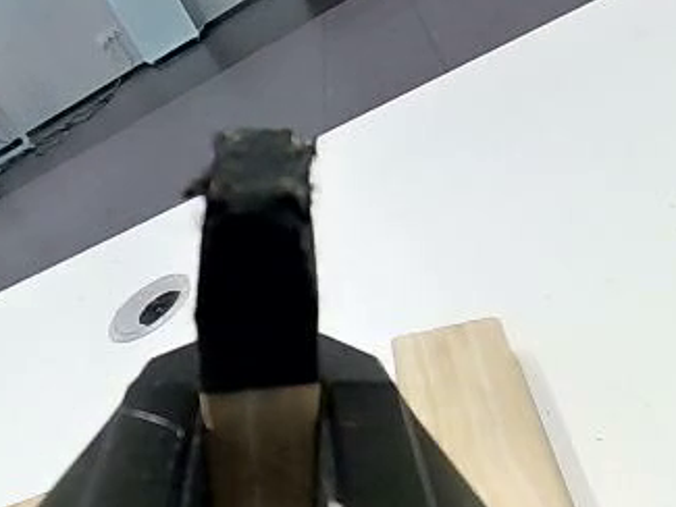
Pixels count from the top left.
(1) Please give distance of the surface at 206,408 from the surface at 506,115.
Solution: 31 centimeters
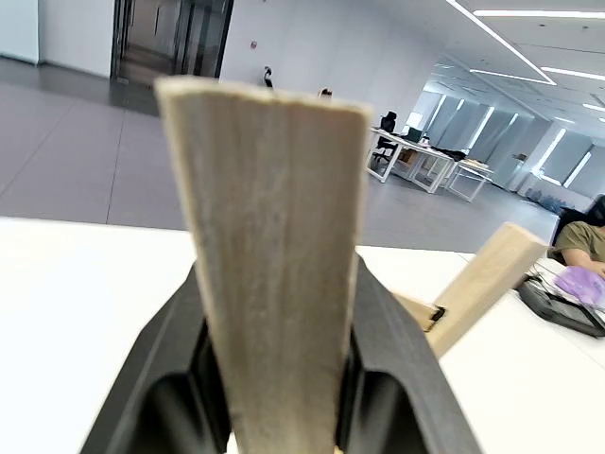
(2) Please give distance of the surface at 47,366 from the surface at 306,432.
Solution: 27 centimeters
